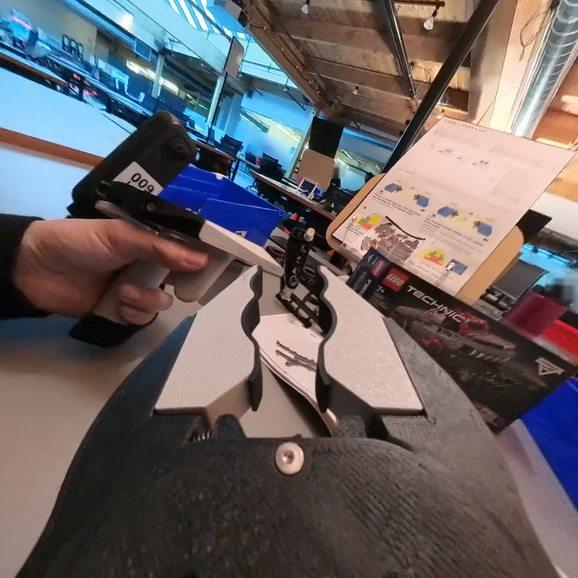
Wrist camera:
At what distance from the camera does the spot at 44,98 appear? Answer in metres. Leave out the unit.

0.90

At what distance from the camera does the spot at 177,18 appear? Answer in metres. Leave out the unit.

4.65

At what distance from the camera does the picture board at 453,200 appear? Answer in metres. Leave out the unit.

0.52

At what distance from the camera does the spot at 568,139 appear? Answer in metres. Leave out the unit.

3.65

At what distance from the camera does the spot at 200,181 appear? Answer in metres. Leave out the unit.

0.60

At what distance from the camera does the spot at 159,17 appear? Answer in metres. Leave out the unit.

4.54

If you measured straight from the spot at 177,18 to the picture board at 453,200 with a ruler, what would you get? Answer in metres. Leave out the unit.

6.95

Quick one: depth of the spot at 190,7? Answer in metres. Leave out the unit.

4.60

